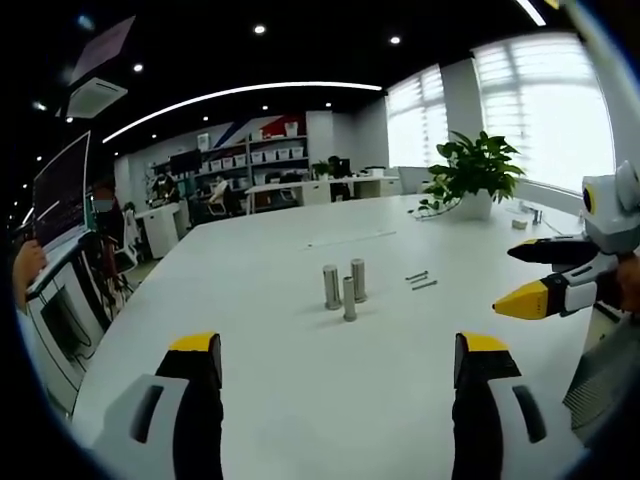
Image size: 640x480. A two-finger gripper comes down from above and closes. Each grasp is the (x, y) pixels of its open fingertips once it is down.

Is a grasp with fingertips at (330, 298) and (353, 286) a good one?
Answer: No

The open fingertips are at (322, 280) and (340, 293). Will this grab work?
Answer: Yes

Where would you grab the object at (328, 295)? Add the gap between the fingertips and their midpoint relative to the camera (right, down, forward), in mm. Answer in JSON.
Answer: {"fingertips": [[317, 286], [346, 286]], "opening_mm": 42, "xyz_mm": [-2, 61, 295]}

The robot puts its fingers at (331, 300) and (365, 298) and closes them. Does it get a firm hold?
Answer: Yes

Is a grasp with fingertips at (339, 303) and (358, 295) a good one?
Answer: Yes

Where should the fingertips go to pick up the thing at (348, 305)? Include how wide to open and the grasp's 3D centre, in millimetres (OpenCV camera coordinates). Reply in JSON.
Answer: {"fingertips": [[335, 300], [362, 299]], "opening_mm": 35, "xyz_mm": [21, 73, 267]}

